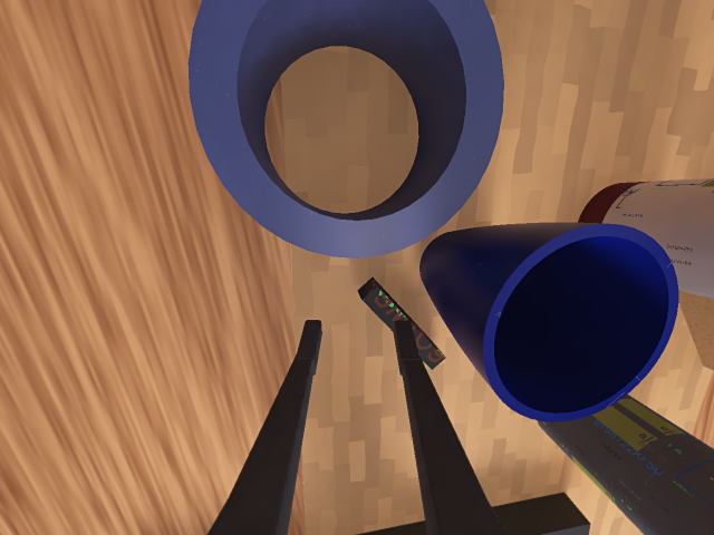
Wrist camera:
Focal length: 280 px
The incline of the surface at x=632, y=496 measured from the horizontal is 90 deg.
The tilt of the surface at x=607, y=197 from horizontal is 90 deg.
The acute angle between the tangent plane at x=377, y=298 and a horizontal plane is 1 deg.
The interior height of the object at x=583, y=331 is 80 millimetres.
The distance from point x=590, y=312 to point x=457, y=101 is 94 millimetres.
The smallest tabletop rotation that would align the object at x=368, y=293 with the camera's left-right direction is 48 deg.
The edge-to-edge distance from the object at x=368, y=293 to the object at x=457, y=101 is 22 millimetres.
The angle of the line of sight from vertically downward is 16 deg.
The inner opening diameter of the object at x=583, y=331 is 56 millimetres.
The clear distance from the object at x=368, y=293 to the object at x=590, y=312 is 15 millimetres.
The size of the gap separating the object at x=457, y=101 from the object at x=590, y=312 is 12 millimetres.
